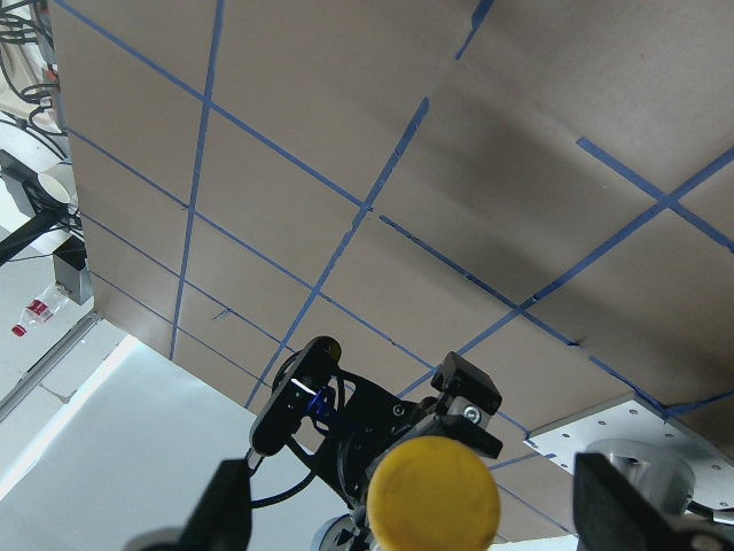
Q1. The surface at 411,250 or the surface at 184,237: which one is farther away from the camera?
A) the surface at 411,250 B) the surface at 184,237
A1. B

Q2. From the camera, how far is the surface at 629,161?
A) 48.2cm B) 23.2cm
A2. A

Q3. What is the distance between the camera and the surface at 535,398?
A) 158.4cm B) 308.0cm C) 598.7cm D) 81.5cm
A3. D

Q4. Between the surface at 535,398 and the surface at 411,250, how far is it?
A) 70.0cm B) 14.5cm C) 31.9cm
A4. C

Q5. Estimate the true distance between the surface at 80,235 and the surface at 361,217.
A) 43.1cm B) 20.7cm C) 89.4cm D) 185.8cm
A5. C

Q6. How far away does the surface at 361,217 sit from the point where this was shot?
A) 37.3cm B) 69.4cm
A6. B

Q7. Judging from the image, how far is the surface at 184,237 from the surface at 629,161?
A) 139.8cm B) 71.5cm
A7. B

